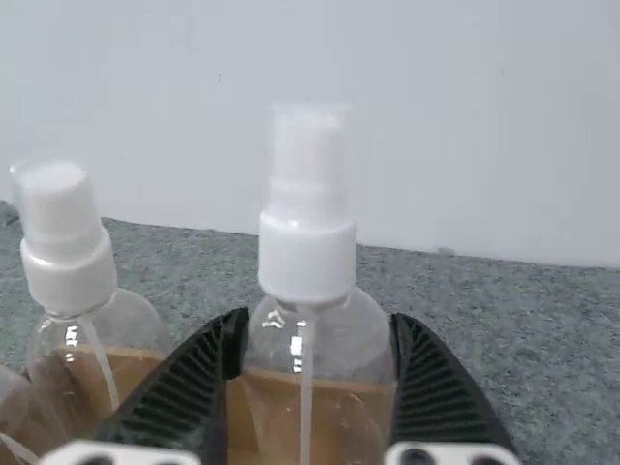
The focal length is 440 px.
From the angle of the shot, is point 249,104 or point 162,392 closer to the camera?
point 162,392

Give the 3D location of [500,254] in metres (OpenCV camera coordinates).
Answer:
(0.127, 0.015, 0.308)

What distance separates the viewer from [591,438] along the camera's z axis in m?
0.196

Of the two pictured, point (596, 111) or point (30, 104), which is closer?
point (596, 111)

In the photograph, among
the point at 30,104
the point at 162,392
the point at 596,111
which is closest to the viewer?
the point at 162,392

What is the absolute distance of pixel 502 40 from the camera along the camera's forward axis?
0.808ft

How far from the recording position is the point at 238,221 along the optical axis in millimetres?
365

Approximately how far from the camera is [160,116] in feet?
1.100

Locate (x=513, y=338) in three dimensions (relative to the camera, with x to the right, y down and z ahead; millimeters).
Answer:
(110, 59, 248)

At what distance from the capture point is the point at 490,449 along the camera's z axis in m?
0.075

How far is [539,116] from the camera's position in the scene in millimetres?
257

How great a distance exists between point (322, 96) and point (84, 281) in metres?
0.212

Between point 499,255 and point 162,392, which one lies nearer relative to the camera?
point 162,392

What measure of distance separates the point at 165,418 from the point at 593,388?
0.216 metres

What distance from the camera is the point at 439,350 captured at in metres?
0.105

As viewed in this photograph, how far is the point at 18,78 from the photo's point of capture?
0.346 meters

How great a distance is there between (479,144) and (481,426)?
0.733 feet

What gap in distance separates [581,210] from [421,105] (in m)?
0.123

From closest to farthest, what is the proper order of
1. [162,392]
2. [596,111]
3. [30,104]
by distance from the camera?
[162,392]
[596,111]
[30,104]

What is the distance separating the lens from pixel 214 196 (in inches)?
14.08

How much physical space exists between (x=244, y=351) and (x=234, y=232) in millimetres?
261

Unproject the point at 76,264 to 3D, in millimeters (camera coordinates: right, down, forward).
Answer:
(-65, 8, 118)
